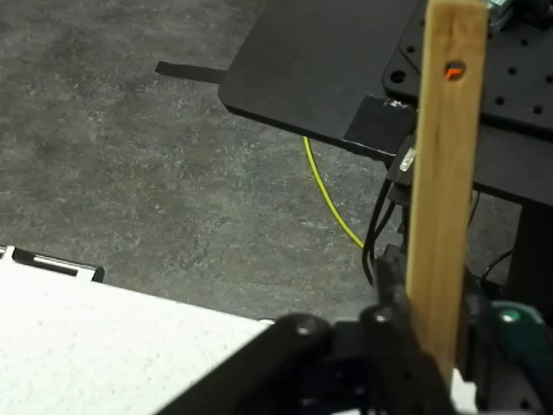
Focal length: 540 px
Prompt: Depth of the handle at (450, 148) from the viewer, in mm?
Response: Approx. 127 mm.

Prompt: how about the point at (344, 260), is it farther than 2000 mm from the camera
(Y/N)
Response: N.

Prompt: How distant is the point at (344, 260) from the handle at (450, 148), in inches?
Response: Approx. 43.6 in.

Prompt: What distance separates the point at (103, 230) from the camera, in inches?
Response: Approx. 58.1 in.

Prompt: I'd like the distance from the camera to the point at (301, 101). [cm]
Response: Approx. 42.6 cm.

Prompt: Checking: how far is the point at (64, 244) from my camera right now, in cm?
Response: Approx. 150.2 cm.

